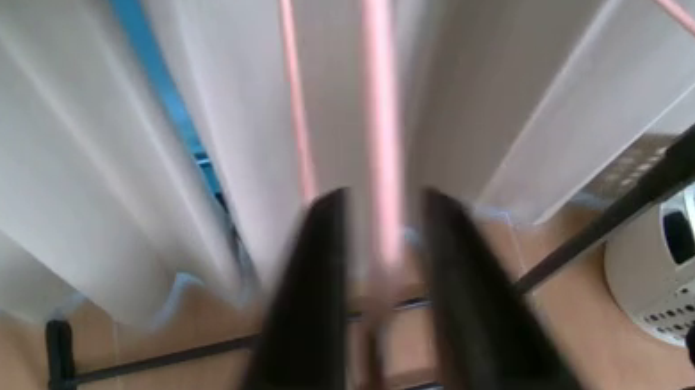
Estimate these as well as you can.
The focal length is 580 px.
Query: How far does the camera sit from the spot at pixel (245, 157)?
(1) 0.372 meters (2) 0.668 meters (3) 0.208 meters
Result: (2) 0.668 meters
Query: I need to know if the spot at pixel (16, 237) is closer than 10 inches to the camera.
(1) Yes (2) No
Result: (2) No
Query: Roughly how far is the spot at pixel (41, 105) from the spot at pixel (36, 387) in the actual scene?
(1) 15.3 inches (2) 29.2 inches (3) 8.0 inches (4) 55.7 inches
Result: (2) 29.2 inches
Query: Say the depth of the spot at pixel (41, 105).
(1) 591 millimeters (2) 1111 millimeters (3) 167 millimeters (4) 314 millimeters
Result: (1) 591 millimeters
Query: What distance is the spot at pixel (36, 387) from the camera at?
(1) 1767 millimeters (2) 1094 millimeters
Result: (2) 1094 millimeters
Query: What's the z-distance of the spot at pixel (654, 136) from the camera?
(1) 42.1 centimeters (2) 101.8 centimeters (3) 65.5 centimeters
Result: (2) 101.8 centimeters
